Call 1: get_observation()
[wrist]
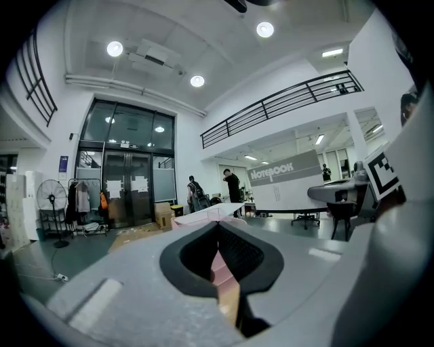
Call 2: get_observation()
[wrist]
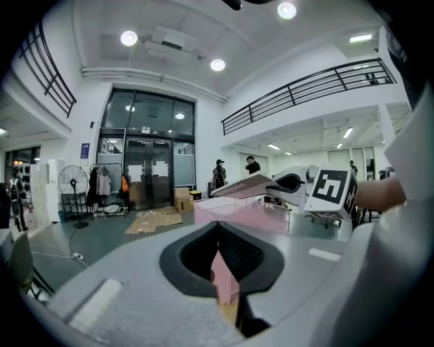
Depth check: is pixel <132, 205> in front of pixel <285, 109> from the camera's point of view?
no
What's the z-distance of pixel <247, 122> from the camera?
Estimated at 346 cm.
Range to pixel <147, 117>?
Estimated at 293 cm.
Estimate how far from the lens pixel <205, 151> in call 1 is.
It's 444 cm away.
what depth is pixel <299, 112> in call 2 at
Approximately 192 cm.
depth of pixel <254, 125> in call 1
About 289 cm.
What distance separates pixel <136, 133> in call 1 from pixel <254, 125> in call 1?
approx 400 cm
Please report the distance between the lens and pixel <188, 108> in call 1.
The depth is 411 cm.
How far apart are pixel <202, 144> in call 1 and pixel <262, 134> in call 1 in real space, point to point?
Just about 277 cm.
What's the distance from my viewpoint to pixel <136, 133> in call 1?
Close to 295 cm.
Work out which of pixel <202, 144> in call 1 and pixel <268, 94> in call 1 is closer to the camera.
I'd say pixel <268, 94> in call 1.
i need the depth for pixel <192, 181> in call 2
Estimated at 391 cm.
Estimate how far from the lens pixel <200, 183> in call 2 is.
It's about 379 cm away.
